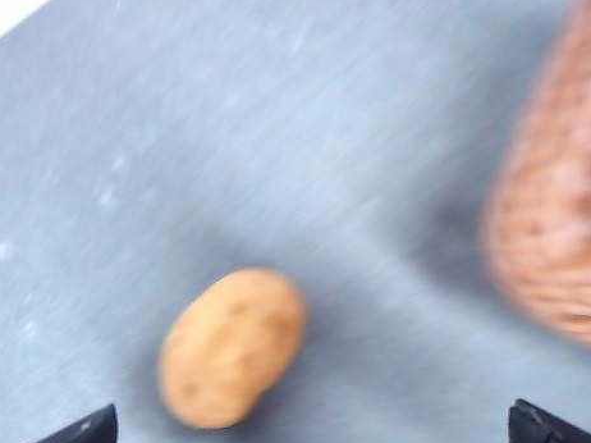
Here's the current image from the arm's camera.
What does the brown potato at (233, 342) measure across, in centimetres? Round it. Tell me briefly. The brown potato at (233, 342) measures 6 centimetres across.
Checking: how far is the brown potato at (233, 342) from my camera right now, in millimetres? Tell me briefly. From where the picture was taken, the brown potato at (233, 342) is about 299 millimetres away.
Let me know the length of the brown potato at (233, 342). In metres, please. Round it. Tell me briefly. Judging from the image, the brown potato at (233, 342) is about 0.09 metres long.
